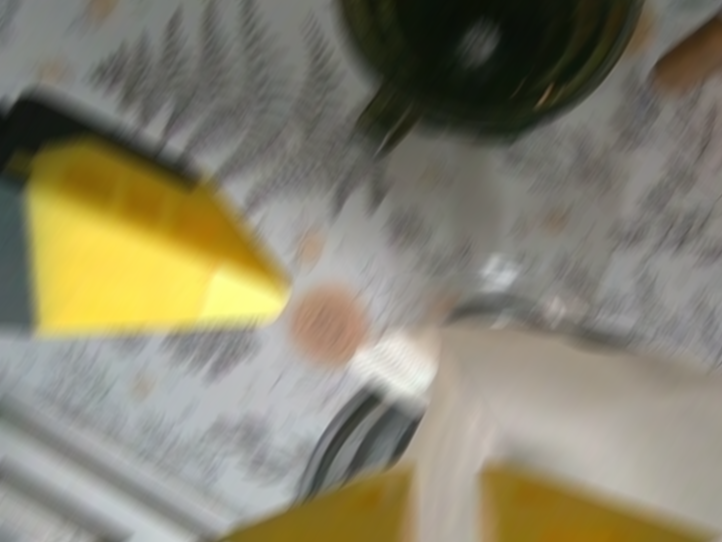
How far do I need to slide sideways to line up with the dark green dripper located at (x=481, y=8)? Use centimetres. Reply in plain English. The horizontal offset in the image from the tool tip to the dark green dripper located at (x=481, y=8) is 2.0 cm to the right.
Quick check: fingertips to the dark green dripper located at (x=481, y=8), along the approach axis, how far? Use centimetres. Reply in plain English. Moving straight along its axis, the tool tip reaches the level of the dark green dripper located at (x=481, y=8) after 23.1 cm.
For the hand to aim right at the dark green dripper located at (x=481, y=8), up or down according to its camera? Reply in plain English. For pointing at the dark green dripper located at (x=481, y=8), the required shift in the wrist image is up.
